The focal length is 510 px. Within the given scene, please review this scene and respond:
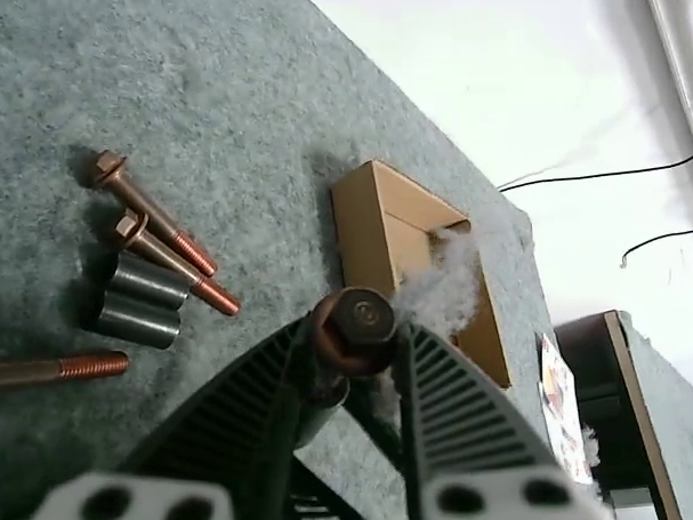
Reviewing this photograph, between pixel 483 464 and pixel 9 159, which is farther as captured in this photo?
pixel 9 159

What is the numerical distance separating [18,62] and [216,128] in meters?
0.10

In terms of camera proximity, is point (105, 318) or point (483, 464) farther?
point (105, 318)

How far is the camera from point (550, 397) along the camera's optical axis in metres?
0.58

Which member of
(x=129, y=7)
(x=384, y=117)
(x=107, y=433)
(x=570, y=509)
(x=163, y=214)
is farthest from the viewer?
(x=384, y=117)

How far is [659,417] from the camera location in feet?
3.77

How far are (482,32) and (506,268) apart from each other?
0.872 ft

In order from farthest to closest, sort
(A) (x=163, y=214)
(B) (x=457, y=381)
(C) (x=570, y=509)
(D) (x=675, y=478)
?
(D) (x=675, y=478), (A) (x=163, y=214), (B) (x=457, y=381), (C) (x=570, y=509)

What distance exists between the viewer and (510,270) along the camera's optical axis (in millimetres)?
631

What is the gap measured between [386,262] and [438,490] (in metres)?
0.24

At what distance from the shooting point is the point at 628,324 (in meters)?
1.19

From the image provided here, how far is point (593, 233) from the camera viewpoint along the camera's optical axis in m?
0.84

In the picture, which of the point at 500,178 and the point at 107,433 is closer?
the point at 107,433

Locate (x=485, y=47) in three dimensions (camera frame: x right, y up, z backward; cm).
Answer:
(13.8, 21.0, -51.4)

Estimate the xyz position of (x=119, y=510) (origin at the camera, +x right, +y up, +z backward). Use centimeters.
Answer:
(-3.2, -3.6, -7.3)

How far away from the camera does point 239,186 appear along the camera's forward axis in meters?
0.29

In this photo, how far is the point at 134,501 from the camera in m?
0.07

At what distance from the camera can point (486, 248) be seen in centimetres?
59.0

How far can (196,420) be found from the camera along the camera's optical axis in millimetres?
96

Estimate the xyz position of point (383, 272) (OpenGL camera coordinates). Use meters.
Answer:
(0.023, -0.008, -0.320)

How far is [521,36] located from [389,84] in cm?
13.3

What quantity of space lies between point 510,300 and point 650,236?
0.42 metres

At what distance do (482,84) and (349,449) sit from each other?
1.390 ft
